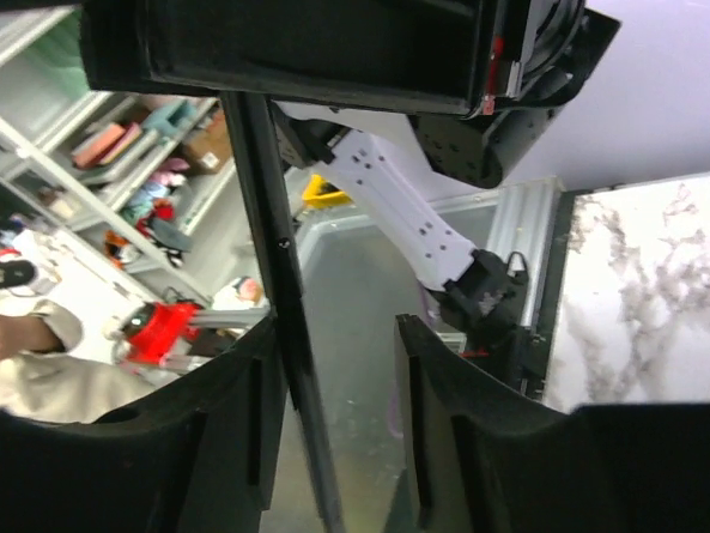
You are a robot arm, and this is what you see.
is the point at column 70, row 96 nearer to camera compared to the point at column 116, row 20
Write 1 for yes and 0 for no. 0
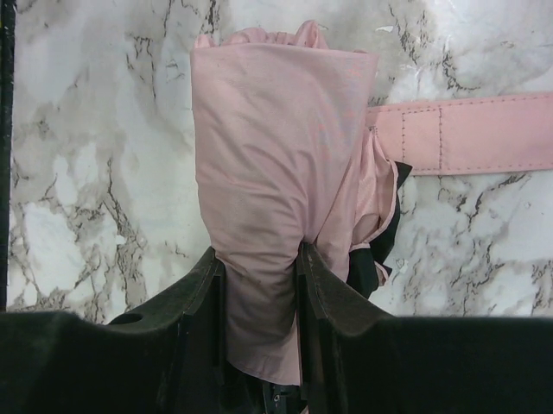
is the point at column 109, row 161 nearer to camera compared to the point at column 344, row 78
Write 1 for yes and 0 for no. 0
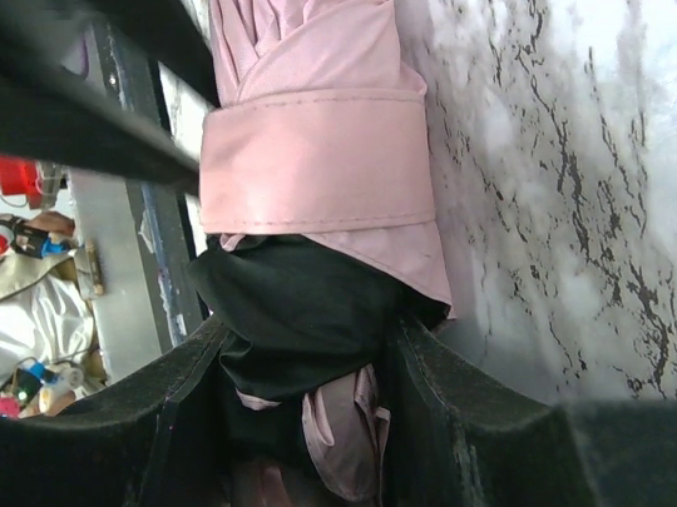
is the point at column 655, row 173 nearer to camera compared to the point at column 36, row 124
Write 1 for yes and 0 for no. 1
